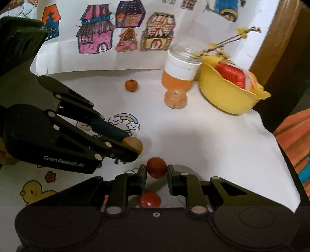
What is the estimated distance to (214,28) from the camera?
0.29 metres

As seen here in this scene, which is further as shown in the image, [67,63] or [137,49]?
[137,49]

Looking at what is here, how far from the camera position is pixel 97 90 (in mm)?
290

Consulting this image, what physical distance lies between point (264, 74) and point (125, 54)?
0.41 m

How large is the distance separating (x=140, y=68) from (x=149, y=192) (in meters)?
0.28

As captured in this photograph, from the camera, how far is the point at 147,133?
0.25 meters

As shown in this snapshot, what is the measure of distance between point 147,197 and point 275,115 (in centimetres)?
65.6

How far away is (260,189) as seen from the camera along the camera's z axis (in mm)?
218

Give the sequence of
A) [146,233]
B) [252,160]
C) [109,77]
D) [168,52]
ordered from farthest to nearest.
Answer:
[109,77] → [168,52] → [252,160] → [146,233]

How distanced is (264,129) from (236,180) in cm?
24.5

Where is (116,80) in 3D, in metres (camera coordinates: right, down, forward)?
(-0.096, -0.126, 0.323)

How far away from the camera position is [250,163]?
0.844 feet

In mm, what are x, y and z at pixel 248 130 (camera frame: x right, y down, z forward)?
(243, -8, 327)

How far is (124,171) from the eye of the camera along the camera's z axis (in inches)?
7.65

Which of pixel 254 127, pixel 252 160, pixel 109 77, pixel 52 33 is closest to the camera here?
pixel 52 33

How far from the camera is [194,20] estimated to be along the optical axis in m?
0.27

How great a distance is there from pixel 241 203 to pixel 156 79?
36.2 centimetres

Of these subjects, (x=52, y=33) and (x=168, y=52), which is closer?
(x=52, y=33)

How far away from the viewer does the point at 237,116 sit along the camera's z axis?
356 millimetres

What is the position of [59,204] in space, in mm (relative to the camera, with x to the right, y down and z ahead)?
(-46, 34, 51)

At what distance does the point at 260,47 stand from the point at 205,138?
0.38 m

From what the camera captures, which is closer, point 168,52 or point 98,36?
point 98,36

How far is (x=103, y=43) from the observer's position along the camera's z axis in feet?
0.79
